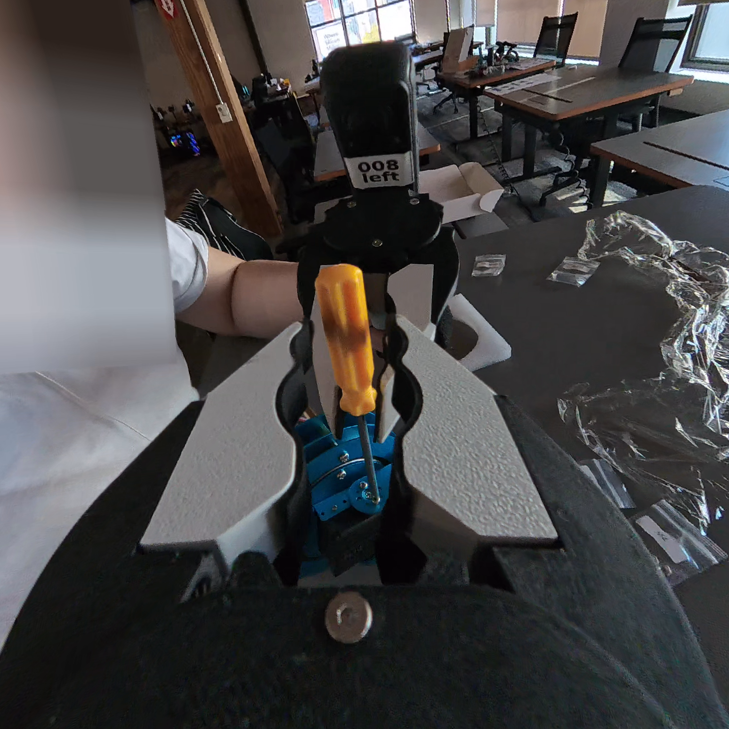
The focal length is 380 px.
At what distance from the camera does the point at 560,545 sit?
6.4 cm

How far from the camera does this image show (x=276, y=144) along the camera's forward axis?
263.8cm

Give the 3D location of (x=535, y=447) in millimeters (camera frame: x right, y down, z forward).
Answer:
(36, 17, 82)

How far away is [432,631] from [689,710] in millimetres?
31

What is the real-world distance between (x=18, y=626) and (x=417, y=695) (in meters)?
0.055

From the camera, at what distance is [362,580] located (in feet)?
0.905

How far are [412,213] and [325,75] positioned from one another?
0.282ft

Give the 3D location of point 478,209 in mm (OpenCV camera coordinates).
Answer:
(392, -539, 1300)

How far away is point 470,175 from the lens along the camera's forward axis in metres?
1.509

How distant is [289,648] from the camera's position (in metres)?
0.048

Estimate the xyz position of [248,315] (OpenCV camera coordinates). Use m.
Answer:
(-0.144, -0.062, 0.463)

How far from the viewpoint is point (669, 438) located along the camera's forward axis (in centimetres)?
30.3

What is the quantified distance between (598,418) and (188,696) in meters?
0.357

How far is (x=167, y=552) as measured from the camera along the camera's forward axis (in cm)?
6.2

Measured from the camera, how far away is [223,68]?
9.284ft

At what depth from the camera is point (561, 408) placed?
343mm

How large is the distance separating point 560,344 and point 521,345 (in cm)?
3.7

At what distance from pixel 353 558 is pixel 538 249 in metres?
0.485
